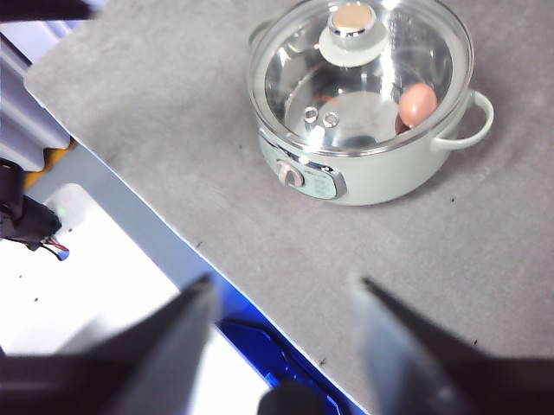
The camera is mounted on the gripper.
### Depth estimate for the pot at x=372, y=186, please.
About 42.5 centimeters.

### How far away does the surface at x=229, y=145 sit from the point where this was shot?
The surface at x=229, y=145 sits about 58.0 centimeters away.

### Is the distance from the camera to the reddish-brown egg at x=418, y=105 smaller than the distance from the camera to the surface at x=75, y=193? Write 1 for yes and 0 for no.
1

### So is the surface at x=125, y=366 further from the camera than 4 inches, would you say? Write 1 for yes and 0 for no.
0

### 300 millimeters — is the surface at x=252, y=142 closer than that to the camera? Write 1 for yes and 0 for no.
0

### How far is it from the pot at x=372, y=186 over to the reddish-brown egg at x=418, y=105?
It comes to 11.5 centimeters.

